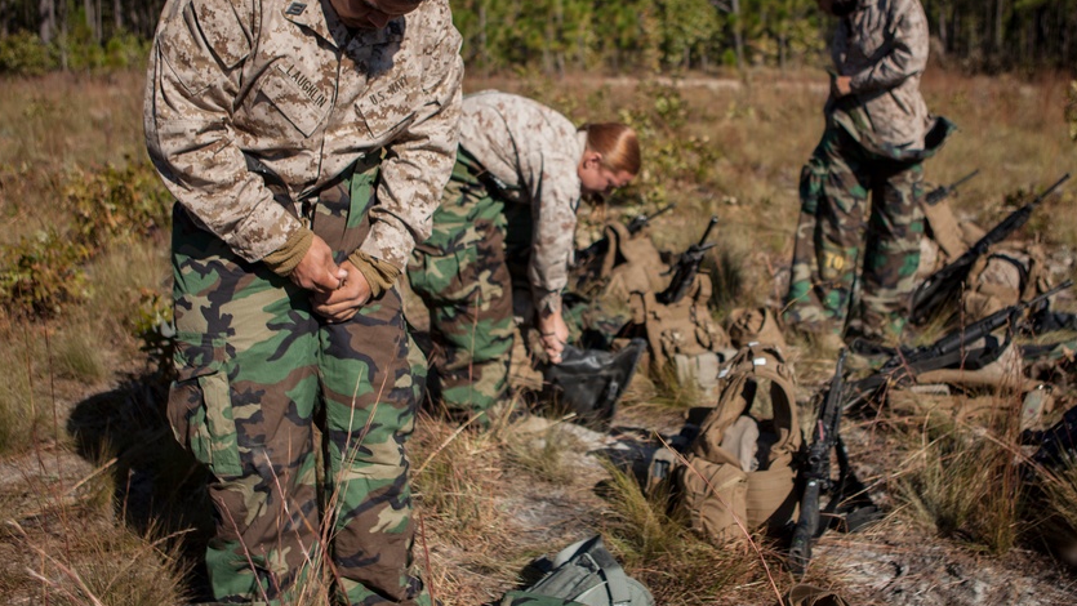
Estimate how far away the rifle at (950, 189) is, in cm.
583.2
